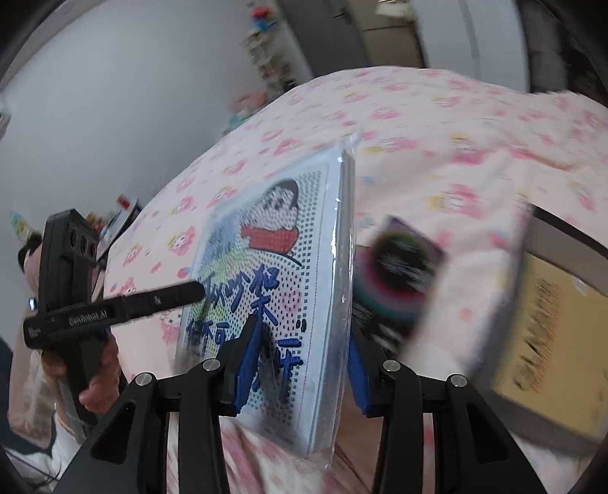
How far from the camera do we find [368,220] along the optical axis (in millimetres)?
375

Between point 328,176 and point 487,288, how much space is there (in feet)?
0.911

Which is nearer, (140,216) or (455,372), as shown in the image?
(455,372)

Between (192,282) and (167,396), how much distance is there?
10.1cm

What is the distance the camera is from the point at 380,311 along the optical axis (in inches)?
9.54

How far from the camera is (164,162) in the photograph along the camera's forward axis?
1.647 meters

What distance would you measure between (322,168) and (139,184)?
2.099 meters

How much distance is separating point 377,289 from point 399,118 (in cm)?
53.6

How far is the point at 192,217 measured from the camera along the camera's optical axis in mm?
553

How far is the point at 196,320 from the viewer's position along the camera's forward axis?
0.170 meters

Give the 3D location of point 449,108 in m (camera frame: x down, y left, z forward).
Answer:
(-0.434, -0.426, 0.466)

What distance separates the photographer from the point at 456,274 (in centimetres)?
26.8

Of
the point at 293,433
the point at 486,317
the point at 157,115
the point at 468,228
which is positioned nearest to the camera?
the point at 293,433

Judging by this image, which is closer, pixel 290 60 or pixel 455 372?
pixel 455 372

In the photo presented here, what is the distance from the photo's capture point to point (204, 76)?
58.46 inches

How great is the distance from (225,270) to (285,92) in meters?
2.473

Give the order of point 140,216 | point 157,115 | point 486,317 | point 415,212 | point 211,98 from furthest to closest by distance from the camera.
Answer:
point 211,98 > point 157,115 > point 140,216 > point 415,212 > point 486,317

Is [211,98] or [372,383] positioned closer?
[372,383]

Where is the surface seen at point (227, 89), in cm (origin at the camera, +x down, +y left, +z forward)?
(-159.8, 68.4, 168.3)

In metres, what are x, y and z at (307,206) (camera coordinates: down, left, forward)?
(-0.027, -0.003, 0.118)

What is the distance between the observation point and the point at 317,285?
0.103m

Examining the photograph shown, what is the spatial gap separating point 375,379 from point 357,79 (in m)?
1.104

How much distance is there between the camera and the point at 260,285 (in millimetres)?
127
